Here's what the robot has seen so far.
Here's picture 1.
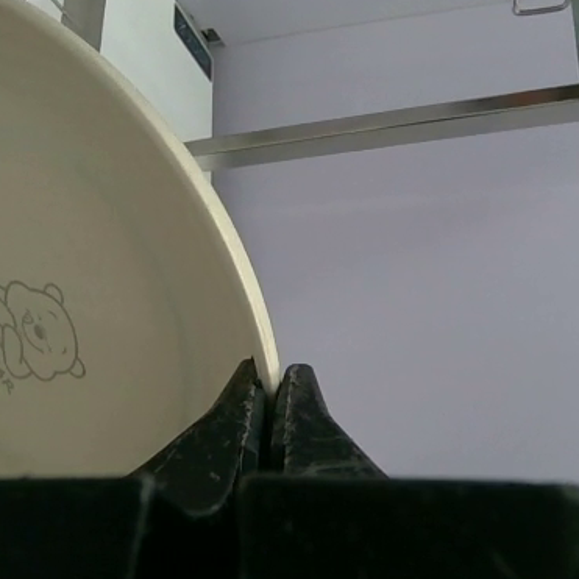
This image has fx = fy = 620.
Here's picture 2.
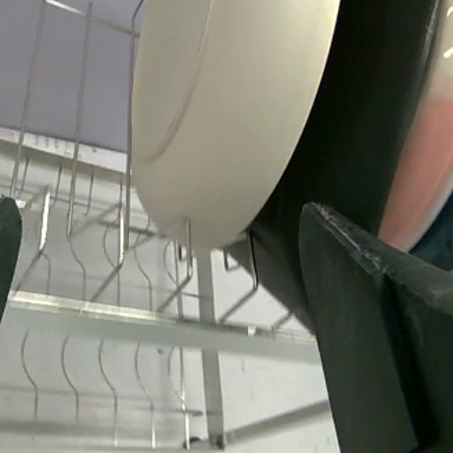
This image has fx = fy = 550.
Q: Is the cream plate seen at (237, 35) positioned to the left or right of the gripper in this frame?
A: Right
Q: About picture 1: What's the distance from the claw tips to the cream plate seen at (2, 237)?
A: 8.8 cm
